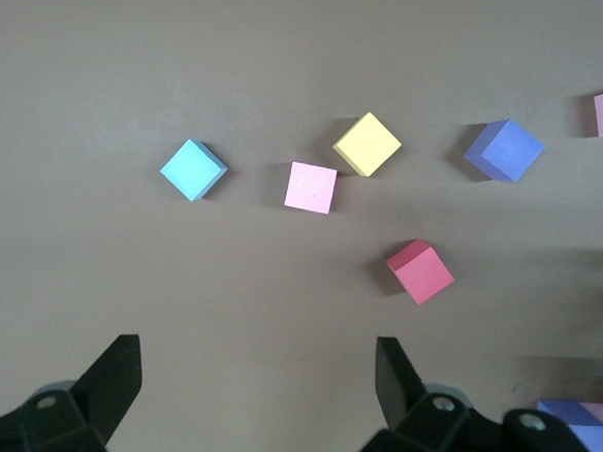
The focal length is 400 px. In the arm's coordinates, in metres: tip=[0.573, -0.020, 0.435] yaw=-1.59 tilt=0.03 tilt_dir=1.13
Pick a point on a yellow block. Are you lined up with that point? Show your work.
Yellow block: pixel (368, 144)
Going straight down, the gripper lands at: (284, 227)
Error right in the image ≈ 0.113 m
Error up in the image ≈ 0.115 m
Image right, in the arm's axes = (cos(yaw), sin(yaw)) = (cos(-1.59), sin(-1.59)) = (-0.019, -1.000)
Image up, in the arm's axes = (-sin(yaw), cos(yaw)) = (1.000, -0.019)
Move = error right · image right + error up · image up = 0.113 · (-0.019, -1.000) + 0.115 · (1.000, -0.019) = (0.113, -0.115) m
New position = tip + move = (0.573, -0.020) + (0.113, -0.115) = (0.686, -0.135) m
Distance to move = √(0.113² + (-0.115)²) = 0.161 m
Lined up (within 0.02 m)? 0.161 ≥ 0.02, so no
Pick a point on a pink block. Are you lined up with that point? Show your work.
Pink block: pixel (311, 188)
Going straight down, the gripper lands at: (284, 227)
Error right in the image ≈ 0.038 m
Error up in the image ≈ 0.060 m
Image right, in the arm's axes = (cos(yaw), sin(yaw)) = (cos(-1.59), sin(-1.59)) = (-0.019, -1.000)
Image up, in the arm's axes = (-sin(yaw), cos(yaw)) = (1.000, -0.019)
Move = error right · image right + error up · image up = 0.038 · (-0.019, -1.000) + 0.060 · (1.000, -0.019) = (0.059, -0.039) m
New position = tip + move = (0.573, -0.020) + (0.059, -0.039) = (0.632, -0.059) m
Distance to move = √(0.059² + (-0.039)²) = 0.071 m
Lined up (within 0.02 m)? 0.071 ≥ 0.02, so no
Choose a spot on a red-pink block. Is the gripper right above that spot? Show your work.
Red-pink block: pixel (416, 265)
Going straight down, the gripper lands at: (284, 227)
Error right in the image ≈ 0.180 m
Error up in the image ≈ -0.049 m
Image right, in the arm's axes = (cos(yaw), sin(yaw)) = (cos(-1.59), sin(-1.59)) = (-0.019, -1.000)
Image up, in the arm's axes = (-sin(yaw), cos(yaw)) = (1.000, -0.019)
Move = error right · image right + error up · image up = 0.180 · (-0.019, -1.000) + (-0.049) · (1.000, -0.019) = (-0.052, -0.179) m
New position = tip + move = (0.573, -0.020) + (-0.052, -0.179) = (0.521, -0.199) m
Distance to move = √((-0.052)² + (-0.179)²) = 0.186 m
Lined up (within 0.02 m)? 0.186 ≥ 0.02, so no
